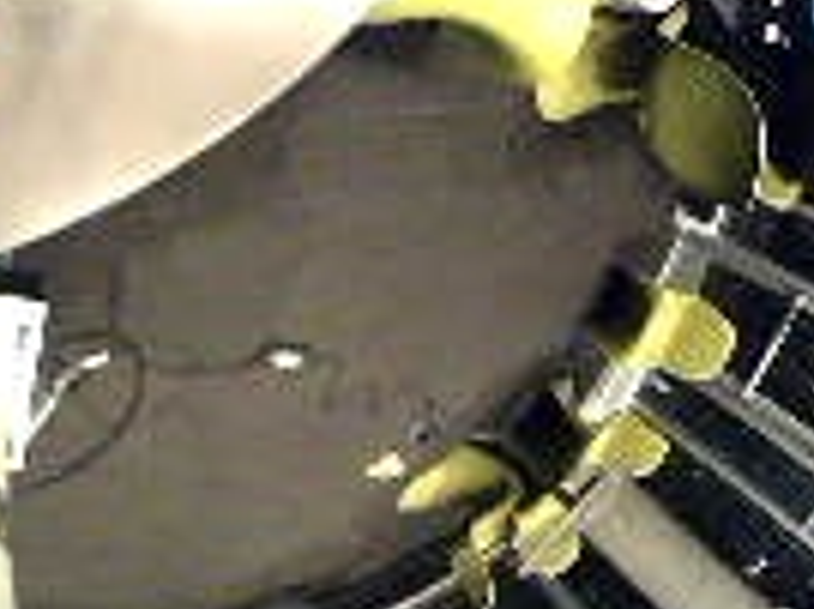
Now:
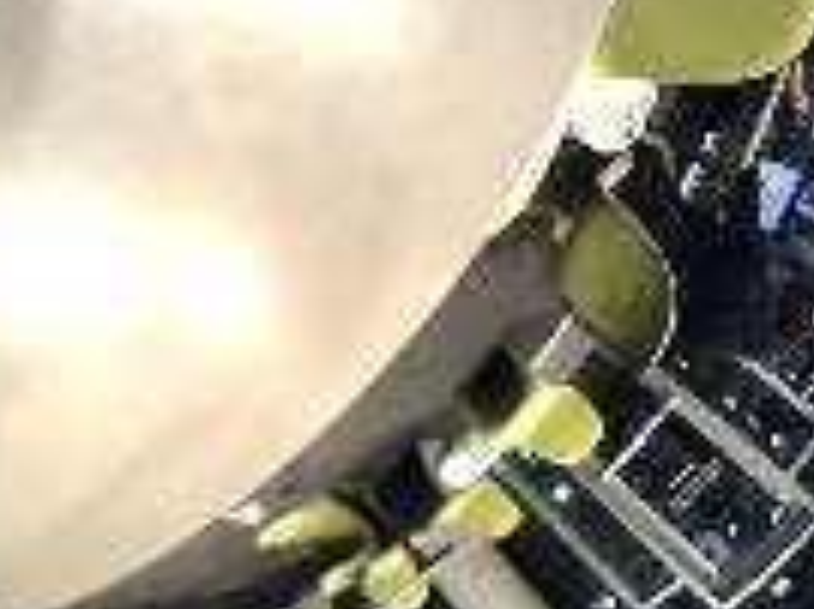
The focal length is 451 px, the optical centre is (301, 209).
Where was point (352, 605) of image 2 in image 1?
[505, 564]
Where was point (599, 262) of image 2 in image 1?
[680, 115]
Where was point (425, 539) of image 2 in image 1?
[571, 483]
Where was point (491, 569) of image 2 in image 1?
[643, 514]
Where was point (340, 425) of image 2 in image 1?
[470, 361]
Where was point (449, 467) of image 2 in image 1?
[587, 405]
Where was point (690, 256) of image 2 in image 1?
[764, 81]
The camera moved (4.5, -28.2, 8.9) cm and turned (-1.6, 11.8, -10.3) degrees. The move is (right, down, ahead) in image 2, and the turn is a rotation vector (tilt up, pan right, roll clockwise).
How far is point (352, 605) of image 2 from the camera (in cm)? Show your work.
Match in image 1: (505, 564)
Lens distortion: too large to triangulate
Depth ≈ 276.0 cm
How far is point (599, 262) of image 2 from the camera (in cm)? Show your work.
Match in image 1: (680, 115)
Lens distortion: too large to triangulate
Depth ≈ 108.7 cm
